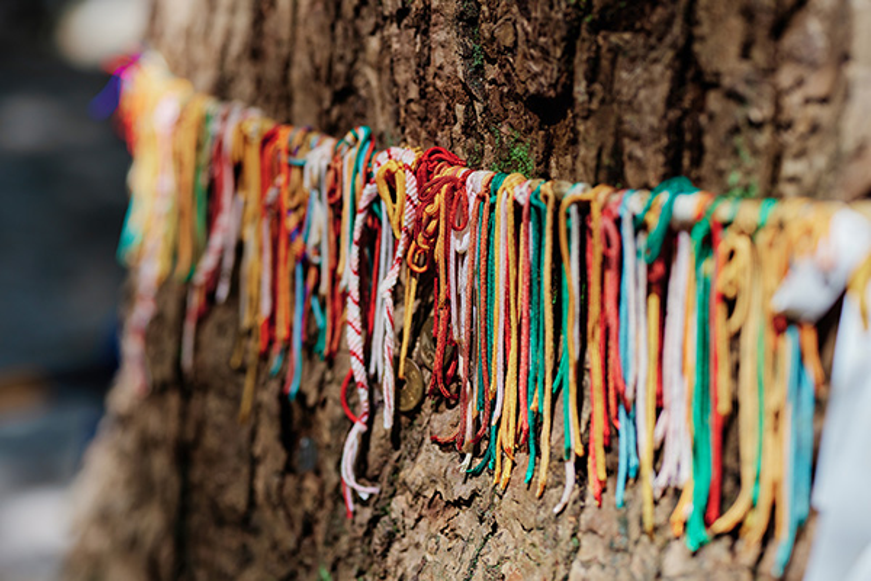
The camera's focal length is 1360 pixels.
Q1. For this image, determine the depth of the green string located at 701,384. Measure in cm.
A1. 52.7 cm

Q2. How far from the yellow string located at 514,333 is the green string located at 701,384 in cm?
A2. 9.2 cm

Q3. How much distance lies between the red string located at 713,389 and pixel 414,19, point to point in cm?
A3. 24.9 cm

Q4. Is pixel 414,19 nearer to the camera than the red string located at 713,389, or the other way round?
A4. the red string located at 713,389

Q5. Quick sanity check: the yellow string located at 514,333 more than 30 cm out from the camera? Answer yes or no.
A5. yes

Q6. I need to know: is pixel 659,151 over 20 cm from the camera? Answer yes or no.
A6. yes

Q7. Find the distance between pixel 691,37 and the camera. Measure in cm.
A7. 52.6 cm

